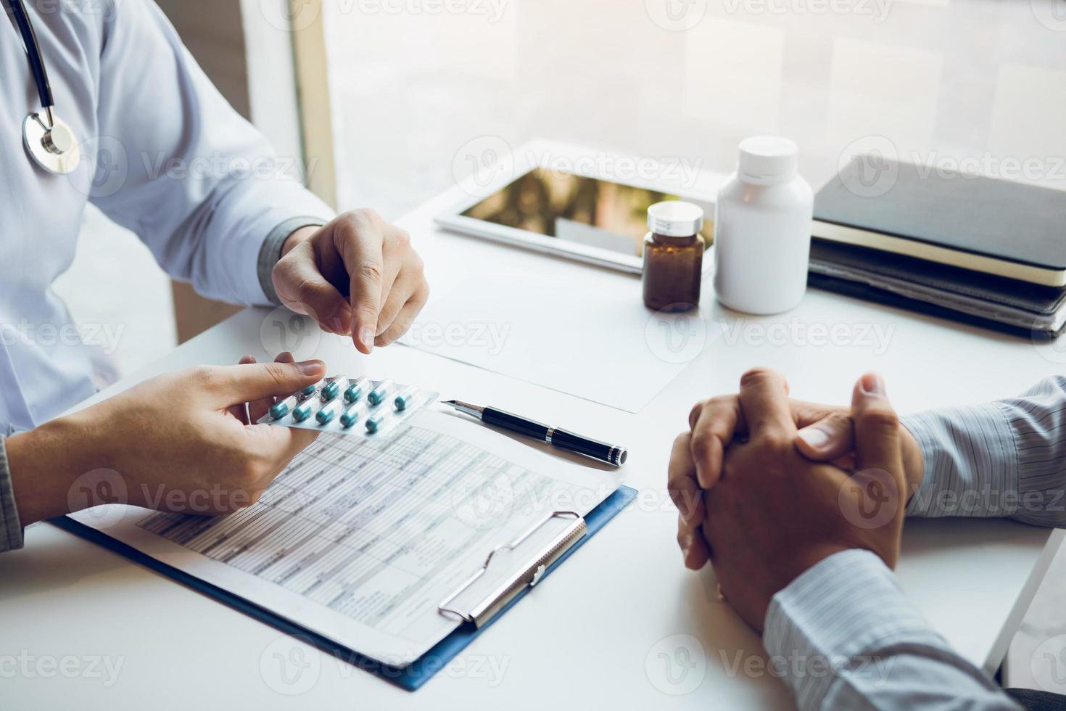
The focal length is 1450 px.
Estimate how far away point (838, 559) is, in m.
0.777
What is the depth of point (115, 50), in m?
1.092
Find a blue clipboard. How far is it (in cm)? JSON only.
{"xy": [344, 652], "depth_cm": 78.2}
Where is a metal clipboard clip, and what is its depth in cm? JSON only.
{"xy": [512, 570], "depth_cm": 82.4}
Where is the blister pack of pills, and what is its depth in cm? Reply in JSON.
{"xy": [351, 407], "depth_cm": 88.1}
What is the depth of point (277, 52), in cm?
163.4
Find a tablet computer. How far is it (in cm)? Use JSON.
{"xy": [575, 204], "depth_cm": 121.9}
